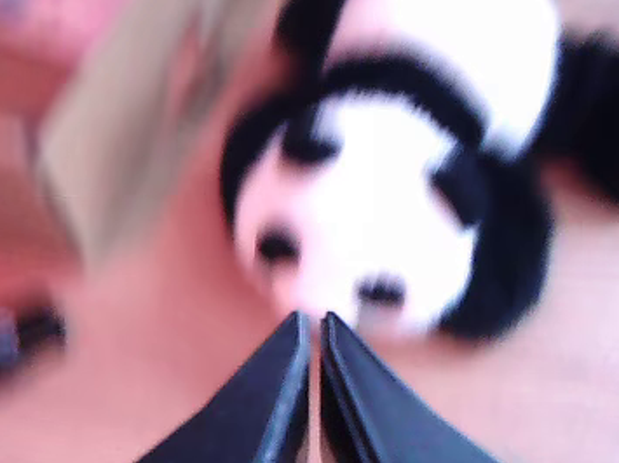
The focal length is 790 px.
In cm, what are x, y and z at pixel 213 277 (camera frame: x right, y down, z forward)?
(-3.6, 1.7, 29.8)

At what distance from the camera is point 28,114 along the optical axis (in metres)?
0.345

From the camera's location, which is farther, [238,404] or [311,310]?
[311,310]

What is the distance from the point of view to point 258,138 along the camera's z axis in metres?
0.288

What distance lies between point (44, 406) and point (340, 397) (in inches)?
7.70

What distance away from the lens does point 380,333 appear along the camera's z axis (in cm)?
28.3

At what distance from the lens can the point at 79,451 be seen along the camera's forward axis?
0.262 m

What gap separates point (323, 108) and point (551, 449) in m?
0.132

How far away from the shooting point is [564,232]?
0.305 meters

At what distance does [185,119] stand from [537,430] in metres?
0.189

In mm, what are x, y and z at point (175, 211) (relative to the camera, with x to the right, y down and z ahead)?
(-54, -8, 316)

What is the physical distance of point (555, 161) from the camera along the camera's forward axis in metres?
0.321

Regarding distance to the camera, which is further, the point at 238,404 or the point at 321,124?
the point at 321,124

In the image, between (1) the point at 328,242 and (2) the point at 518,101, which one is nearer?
(1) the point at 328,242

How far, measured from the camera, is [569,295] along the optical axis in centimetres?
28.9

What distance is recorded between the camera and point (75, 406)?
0.271 m

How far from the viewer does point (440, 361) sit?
0.276m

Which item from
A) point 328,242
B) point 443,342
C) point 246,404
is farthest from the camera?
point 443,342

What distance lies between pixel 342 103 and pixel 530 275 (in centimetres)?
8.9

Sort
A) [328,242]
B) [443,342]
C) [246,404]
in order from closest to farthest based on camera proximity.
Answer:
[246,404] < [328,242] < [443,342]

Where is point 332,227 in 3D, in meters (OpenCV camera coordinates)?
(0.007, -0.001, 0.247)

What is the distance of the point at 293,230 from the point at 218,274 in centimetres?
5.5
